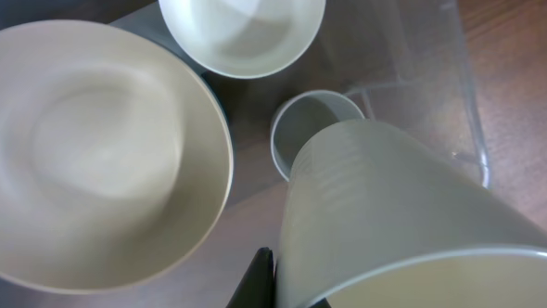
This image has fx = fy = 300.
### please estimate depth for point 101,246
I'd estimate 26.9cm.

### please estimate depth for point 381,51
I'd estimate 30.7cm.

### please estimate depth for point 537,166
I'd estimate 36.8cm.

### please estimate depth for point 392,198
I'd estimate 7.4cm.

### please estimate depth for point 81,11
I'd estimate 26.2cm.

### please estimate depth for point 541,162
I'd estimate 36.8cm.

